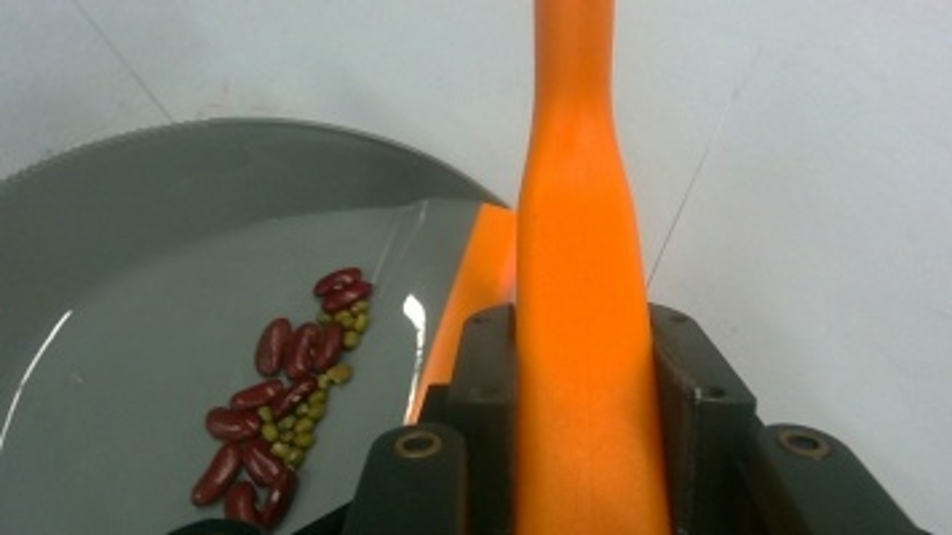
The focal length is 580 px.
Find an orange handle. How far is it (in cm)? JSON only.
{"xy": [592, 517], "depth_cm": 7.8}
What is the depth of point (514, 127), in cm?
21.4
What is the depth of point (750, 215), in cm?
19.1
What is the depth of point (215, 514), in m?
0.15
